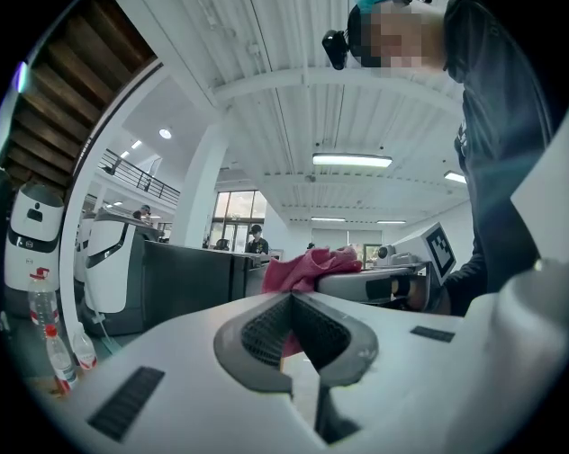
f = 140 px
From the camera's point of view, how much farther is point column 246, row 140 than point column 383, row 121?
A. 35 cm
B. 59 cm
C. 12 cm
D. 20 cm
B
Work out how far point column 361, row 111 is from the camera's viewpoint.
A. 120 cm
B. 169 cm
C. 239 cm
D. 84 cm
A
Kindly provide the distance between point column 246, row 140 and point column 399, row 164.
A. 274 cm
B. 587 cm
A
